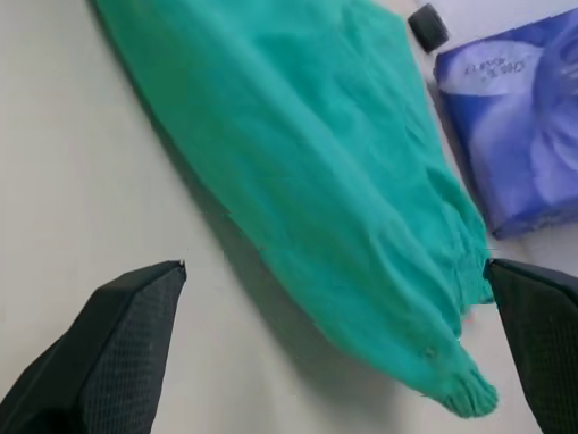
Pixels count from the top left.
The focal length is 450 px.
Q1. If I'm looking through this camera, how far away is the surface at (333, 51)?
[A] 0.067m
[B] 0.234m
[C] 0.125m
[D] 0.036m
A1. B

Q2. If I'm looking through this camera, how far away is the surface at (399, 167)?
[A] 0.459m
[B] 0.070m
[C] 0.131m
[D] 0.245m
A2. D

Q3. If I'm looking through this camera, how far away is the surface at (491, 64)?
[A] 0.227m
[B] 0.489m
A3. B

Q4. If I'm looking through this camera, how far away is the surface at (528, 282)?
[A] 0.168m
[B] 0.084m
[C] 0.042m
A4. B

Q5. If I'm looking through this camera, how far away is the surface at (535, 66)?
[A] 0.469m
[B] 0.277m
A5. A

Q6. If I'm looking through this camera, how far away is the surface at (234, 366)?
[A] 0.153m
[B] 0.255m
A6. A

